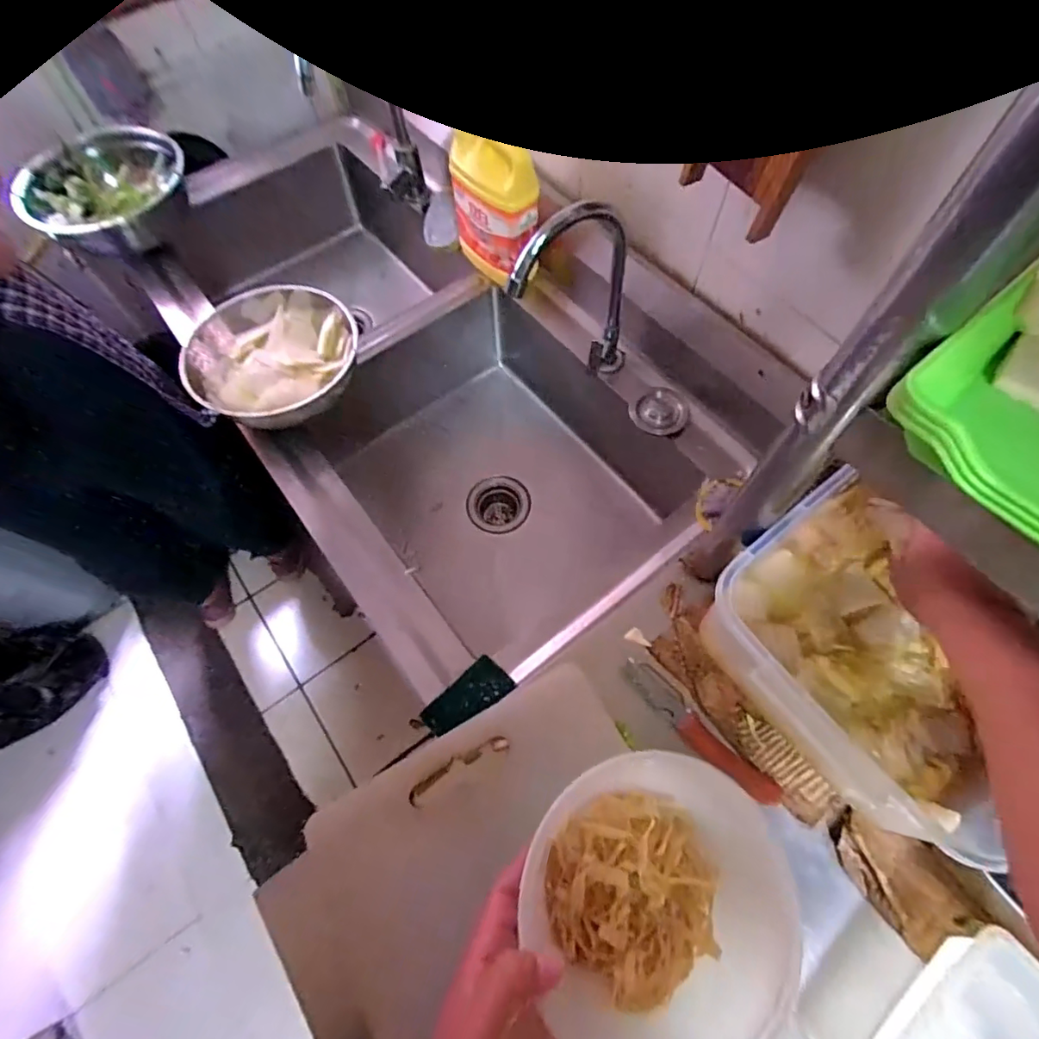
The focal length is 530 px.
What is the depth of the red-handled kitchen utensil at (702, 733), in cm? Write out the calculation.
Edges: (627, 659), (777, 805)
Real span ≈ 19.5 cm
Span in pixels = √((777 − 627)² + (805 − 659)²) = 209 px
Depth = focal length × real span / span in pixels = 530 × 19.5 / 209 = 49.4 cm
